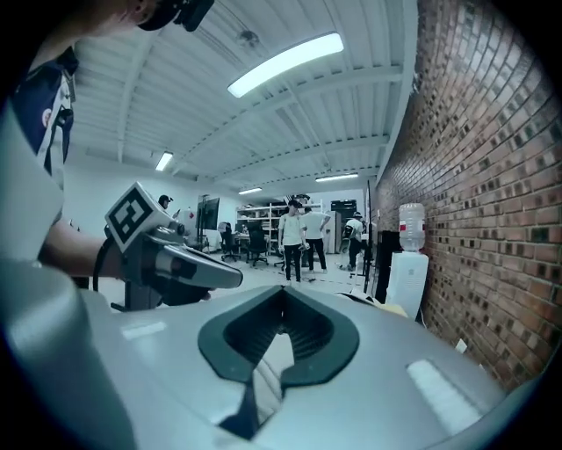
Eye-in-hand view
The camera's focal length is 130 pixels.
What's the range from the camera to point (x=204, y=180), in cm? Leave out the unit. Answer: 447.2
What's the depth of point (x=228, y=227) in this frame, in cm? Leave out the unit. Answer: 388.9
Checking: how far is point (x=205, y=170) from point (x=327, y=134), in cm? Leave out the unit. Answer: 386.4
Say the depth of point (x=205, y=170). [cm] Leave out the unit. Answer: 396.2
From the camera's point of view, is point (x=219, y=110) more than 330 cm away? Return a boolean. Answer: False
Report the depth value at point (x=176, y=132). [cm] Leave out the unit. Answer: 201.5
